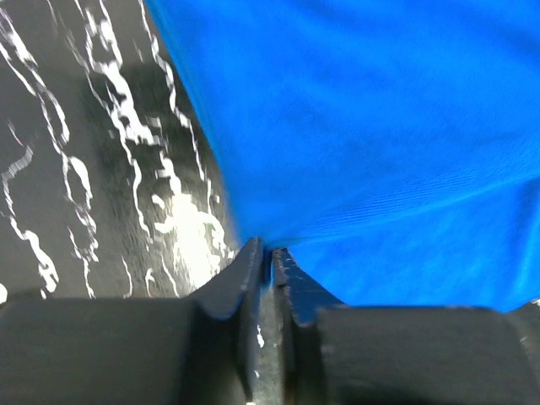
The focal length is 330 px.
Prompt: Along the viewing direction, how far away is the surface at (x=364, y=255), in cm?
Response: 28.0 centimeters

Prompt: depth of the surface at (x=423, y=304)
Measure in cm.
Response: 29.1 centimeters

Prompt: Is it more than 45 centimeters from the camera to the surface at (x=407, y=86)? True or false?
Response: false

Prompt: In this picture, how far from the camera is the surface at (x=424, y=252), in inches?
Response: 11.2 inches

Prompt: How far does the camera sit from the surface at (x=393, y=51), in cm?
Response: 24.7 centimeters

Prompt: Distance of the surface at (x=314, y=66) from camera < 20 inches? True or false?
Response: true

